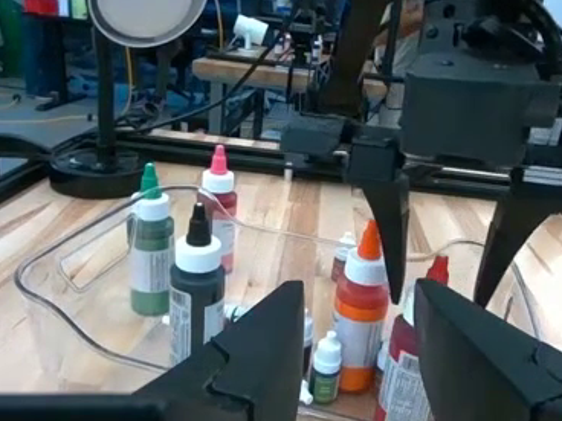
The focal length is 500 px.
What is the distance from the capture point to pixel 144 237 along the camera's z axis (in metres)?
0.376

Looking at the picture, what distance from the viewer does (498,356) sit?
0.223 feet

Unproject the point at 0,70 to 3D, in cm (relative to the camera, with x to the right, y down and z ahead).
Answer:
(-240.9, -120.5, 445.6)

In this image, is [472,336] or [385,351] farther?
[385,351]

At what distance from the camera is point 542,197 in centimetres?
23.0

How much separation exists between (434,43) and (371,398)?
23.0 cm

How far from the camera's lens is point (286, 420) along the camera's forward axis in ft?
0.265

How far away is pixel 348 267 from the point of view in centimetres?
31.1

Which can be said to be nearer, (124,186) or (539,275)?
(539,275)

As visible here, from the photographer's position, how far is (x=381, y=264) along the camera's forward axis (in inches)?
11.89

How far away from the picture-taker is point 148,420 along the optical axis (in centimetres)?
3.6

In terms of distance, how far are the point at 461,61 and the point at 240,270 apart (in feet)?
1.068

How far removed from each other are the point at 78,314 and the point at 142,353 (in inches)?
2.84

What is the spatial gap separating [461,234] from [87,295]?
17.49 inches

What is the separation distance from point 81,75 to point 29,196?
427.6 centimetres

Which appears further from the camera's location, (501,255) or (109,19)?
(109,19)

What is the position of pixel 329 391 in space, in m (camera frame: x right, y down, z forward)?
(0.032, 0.117, 0.316)

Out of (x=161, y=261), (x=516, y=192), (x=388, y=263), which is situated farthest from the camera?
(x=161, y=261)

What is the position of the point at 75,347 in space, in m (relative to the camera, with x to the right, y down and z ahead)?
(-0.146, 0.098, 0.363)

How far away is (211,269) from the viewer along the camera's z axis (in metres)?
0.267

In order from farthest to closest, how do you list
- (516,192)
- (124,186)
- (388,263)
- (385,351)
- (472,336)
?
(124,186)
(385,351)
(388,263)
(516,192)
(472,336)

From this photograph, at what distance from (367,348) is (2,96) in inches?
195.03

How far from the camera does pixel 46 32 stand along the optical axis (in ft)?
13.842
